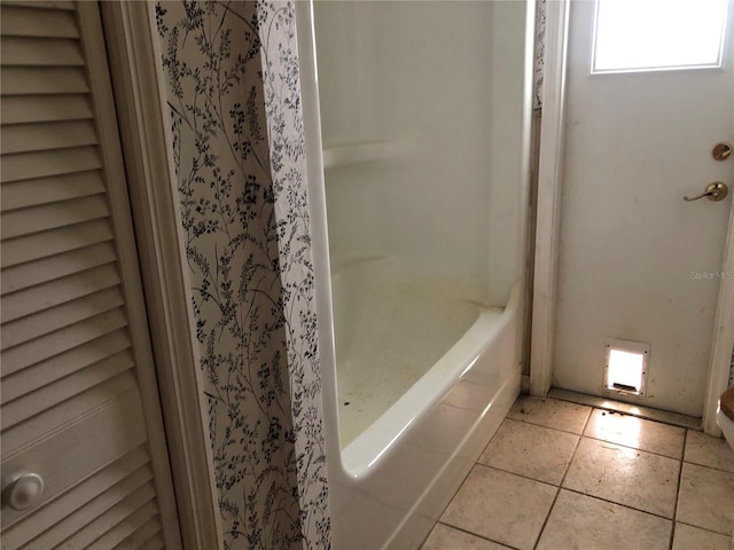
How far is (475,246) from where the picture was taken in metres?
2.17

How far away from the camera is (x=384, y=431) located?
1.43m

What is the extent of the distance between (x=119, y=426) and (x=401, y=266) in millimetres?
1567

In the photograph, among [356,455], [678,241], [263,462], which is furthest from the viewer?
[678,241]

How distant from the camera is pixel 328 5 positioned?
2102mm

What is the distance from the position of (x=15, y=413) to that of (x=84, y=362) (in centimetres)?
10

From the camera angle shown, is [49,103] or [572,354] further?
[572,354]

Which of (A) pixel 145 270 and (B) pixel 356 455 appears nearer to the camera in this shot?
(A) pixel 145 270

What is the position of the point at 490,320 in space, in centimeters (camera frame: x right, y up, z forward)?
(42, -16, 207)

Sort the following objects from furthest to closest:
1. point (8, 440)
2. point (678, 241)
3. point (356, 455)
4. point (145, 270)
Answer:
1. point (678, 241)
2. point (356, 455)
3. point (145, 270)
4. point (8, 440)

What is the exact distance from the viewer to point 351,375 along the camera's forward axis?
7.11ft

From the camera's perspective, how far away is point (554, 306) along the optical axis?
2.25 meters

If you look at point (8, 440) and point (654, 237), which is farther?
point (654, 237)

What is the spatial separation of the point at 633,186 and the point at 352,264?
102cm

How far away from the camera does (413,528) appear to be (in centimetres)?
157

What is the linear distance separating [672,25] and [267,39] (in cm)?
153

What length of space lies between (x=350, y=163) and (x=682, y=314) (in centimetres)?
126

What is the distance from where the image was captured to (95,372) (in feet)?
2.57

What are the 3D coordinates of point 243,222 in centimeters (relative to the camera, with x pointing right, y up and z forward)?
(-19, 8, 90)

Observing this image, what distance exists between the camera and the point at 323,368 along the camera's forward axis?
109 centimetres

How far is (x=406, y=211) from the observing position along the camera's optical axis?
7.39 ft

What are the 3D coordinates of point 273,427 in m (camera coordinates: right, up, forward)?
(-0.16, -0.26, 1.01)

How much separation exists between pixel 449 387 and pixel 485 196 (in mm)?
771
